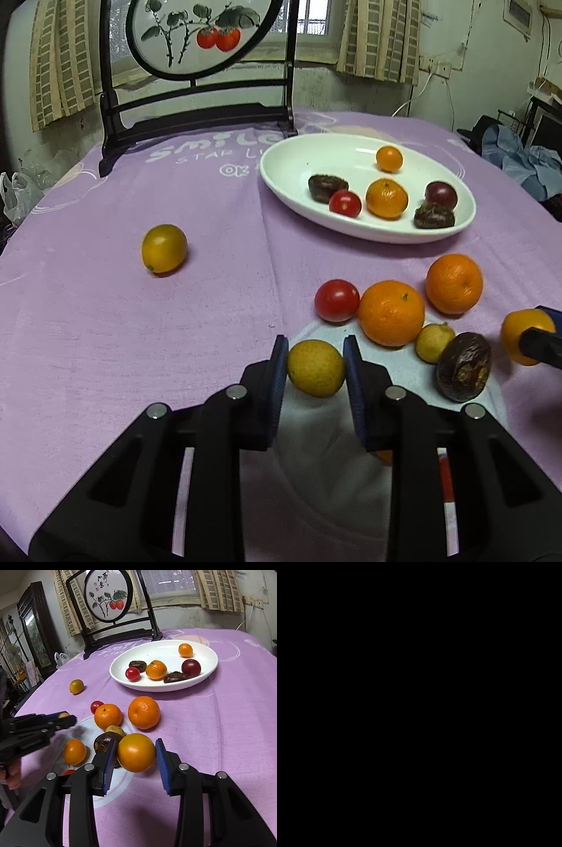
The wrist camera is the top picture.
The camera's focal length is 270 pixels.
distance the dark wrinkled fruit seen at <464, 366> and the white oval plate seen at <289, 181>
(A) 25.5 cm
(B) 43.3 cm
A
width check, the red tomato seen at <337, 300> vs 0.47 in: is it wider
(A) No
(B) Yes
B
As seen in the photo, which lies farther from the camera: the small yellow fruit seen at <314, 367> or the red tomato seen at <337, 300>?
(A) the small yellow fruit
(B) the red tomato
B
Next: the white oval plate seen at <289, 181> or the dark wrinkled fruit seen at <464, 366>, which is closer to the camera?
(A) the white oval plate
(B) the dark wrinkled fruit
B
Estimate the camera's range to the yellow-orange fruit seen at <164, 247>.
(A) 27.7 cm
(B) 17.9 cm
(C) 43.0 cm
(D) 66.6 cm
B
